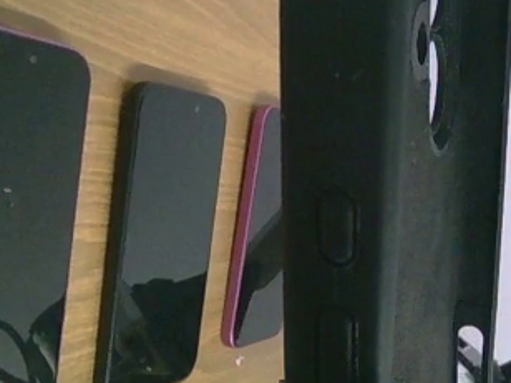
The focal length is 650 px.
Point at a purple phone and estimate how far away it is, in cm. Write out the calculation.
Position in the image: (253, 320)
Edge pixels: (253, 116), (253, 342)
Apparent size = 342 - 116 = 226 px
Physical size ≈ 13.9 cm
Depth = focal length · physical size / apparent size = 650 · 13.9 / 226 = 40.0 cm
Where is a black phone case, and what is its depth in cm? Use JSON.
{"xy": [392, 193], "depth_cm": 5.9}
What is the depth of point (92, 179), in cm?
26.6
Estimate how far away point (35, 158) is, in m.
0.225
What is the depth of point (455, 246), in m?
0.126
